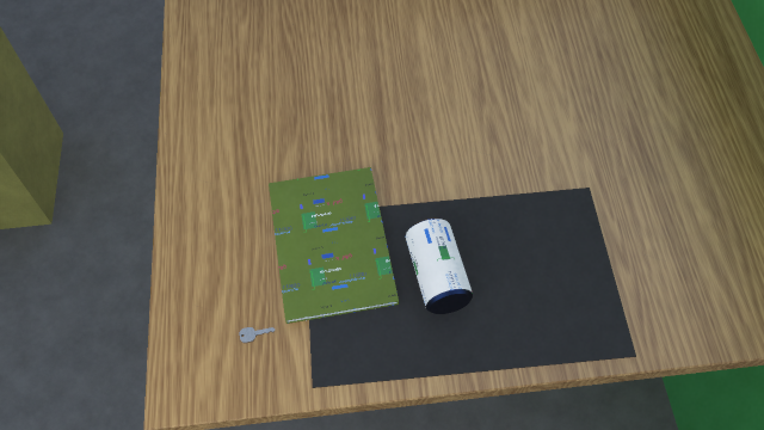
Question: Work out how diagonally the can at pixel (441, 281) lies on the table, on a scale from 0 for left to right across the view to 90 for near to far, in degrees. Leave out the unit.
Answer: 77

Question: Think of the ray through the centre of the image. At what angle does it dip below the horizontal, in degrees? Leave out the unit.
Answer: 58

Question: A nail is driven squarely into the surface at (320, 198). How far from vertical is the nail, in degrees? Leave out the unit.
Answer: 0

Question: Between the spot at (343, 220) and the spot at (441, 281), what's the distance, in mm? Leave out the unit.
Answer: 197

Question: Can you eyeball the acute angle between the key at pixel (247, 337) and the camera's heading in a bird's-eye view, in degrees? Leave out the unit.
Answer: 80

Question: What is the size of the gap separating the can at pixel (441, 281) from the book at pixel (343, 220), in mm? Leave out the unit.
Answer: 30

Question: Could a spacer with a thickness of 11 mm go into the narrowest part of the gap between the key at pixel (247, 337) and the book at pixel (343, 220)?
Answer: yes

